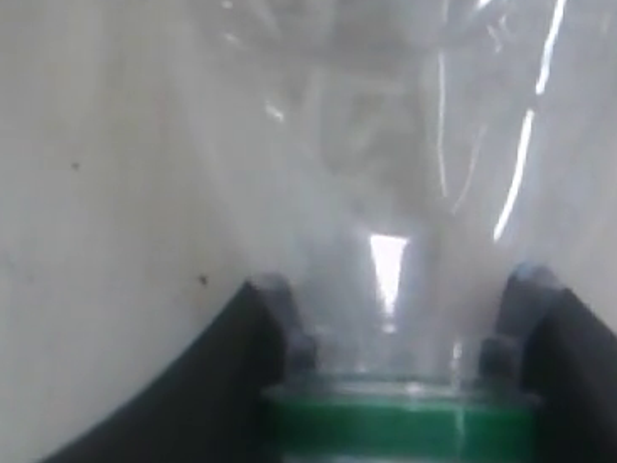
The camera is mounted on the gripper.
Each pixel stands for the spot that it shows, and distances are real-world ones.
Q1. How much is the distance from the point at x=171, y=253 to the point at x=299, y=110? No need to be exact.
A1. ~3 cm.

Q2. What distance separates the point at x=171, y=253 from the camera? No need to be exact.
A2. ~14 cm.

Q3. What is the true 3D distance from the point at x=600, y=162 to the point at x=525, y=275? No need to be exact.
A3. ~2 cm.

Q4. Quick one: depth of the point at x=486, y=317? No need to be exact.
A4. ~13 cm.

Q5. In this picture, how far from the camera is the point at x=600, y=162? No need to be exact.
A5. ~13 cm.

